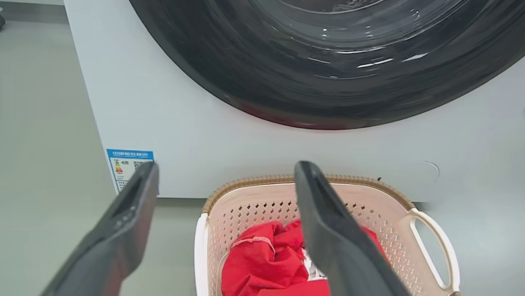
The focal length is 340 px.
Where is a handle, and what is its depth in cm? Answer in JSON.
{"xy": [415, 214], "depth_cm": 45.1}
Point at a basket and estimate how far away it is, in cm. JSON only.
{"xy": [249, 202], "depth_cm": 49.4}
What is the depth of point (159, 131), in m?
0.477
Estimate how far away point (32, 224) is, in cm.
57.5
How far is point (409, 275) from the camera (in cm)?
45.6
